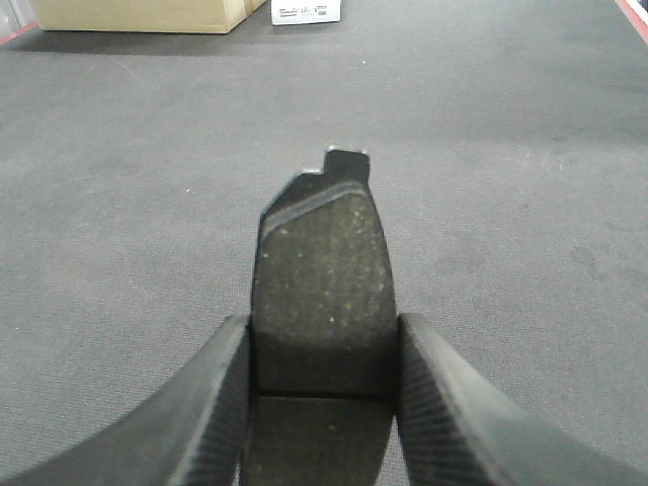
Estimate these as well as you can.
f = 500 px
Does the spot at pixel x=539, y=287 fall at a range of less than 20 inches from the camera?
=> Yes
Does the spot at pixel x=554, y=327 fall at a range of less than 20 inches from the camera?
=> Yes
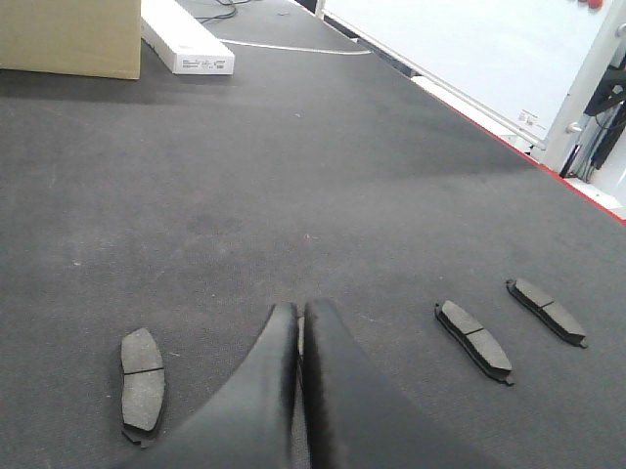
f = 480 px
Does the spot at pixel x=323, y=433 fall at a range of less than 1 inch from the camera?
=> No
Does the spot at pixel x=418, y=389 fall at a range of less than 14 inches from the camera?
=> No
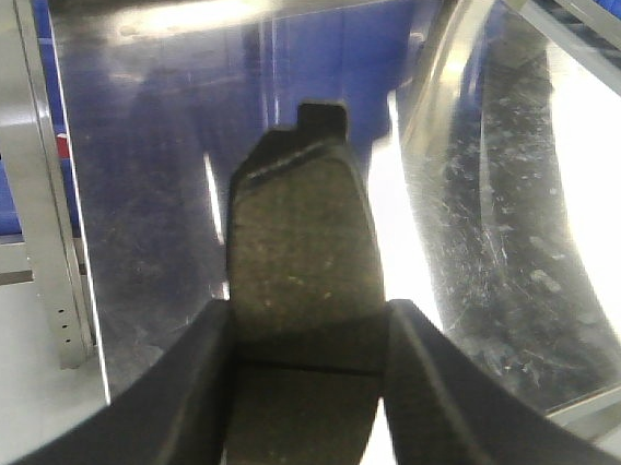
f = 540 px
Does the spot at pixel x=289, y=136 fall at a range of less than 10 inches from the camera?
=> Yes
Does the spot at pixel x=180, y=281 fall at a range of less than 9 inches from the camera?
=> No
